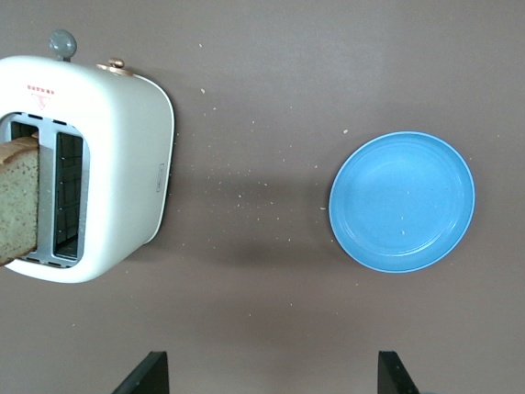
With the camera turned upside down around its lens axis, which side of the slice seen at (19,153) would the toaster seen at (101,118) be on, right or left?
A: right
B: left
B

From the camera's view, which side of the slice seen at (19,153) should you push, right or left, to slide it toward the toaster seen at (101,118)?
A: right
B: left
B

If one sentence says the blue plate seen at (402,193) is not left of centre and another says the blue plate seen at (402,193) is not right of centre, which sentence is correct, the first or the second?
A: the second
B: the first
B

If I poke the blue plate seen at (402,193) on its right side, will it slide toward the centre of the photo?
A: no
B: yes
B

